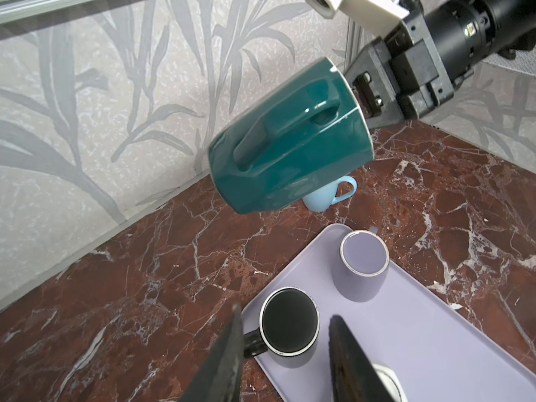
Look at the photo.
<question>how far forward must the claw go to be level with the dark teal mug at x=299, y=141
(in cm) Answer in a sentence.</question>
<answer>Projected onto the approach axis, the distance from the fingertips to the dark teal mug at x=299, y=141 comes to 8.9 cm.</answer>
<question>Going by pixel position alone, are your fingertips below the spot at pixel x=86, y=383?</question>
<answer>No.</answer>
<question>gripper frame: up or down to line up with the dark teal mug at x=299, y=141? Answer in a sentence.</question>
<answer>To aim directly at the dark teal mug at x=299, y=141, the end effector must shift, in its own frame, up.</answer>
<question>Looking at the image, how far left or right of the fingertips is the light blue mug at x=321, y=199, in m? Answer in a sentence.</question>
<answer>Compared with the fingertips, the light blue mug at x=321, y=199 sits off to the side by 0.071 m to the right.</answer>
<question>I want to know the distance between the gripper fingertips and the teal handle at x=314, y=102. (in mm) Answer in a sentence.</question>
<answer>The teal handle at x=314, y=102 is located 103 mm from the end effector's fingertips.</answer>
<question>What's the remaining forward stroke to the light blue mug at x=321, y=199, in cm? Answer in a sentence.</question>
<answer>Depth-wise, along the approach, the light blue mug at x=321, y=199 lies in front of the fingers by 37.8 cm.</answer>
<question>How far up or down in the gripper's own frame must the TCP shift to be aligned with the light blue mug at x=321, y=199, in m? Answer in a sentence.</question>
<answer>The TCP, moving up or down in the tool frame to center on the light blue mug at x=321, y=199, needs to go 0.163 m down.</answer>
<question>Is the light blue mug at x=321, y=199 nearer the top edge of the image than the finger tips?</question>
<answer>Yes.</answer>
